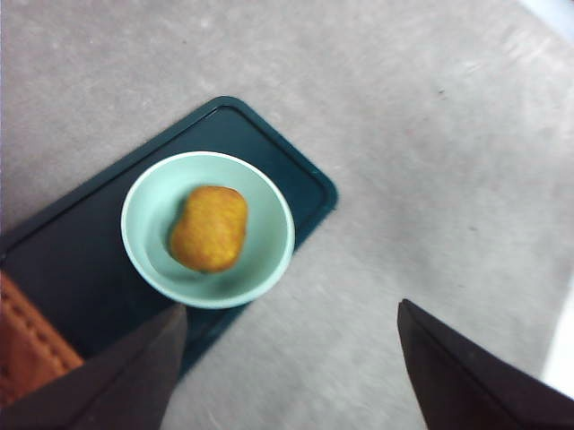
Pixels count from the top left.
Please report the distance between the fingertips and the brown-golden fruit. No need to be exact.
Approx. 8 inches.
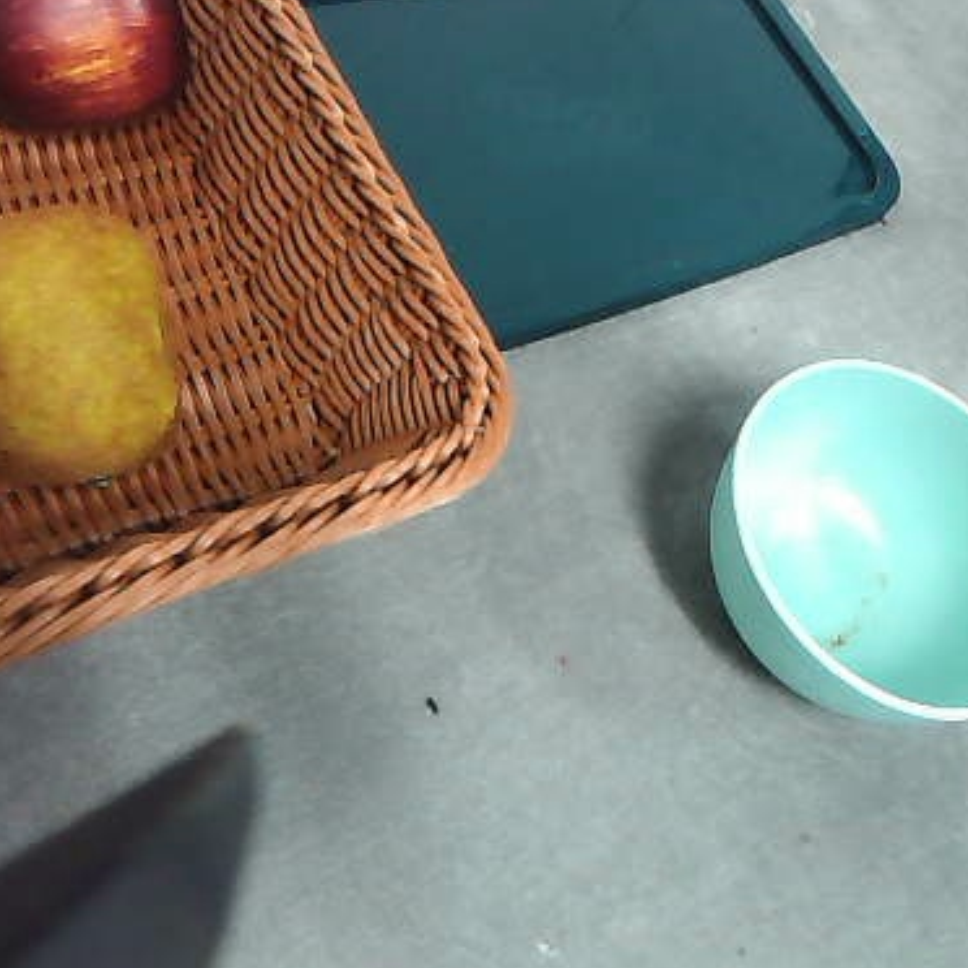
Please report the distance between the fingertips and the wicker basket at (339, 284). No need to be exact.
Approx. 10 inches.
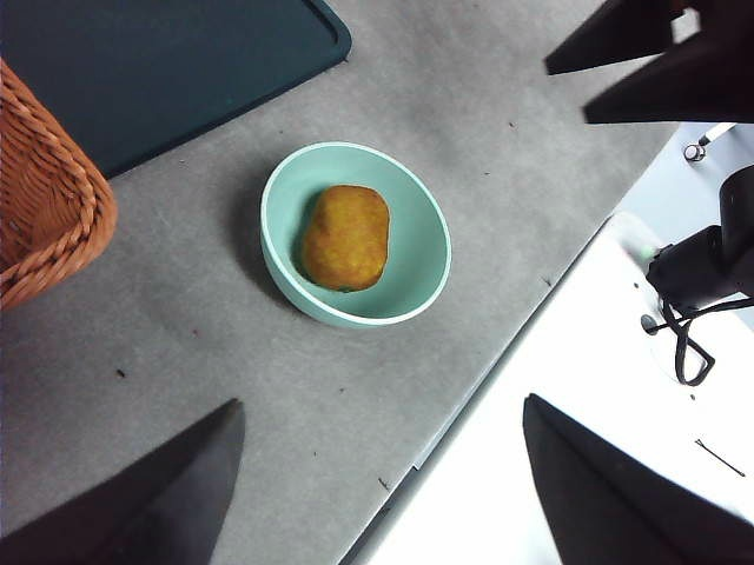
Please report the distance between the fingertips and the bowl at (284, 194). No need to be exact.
Approx. 9 inches.
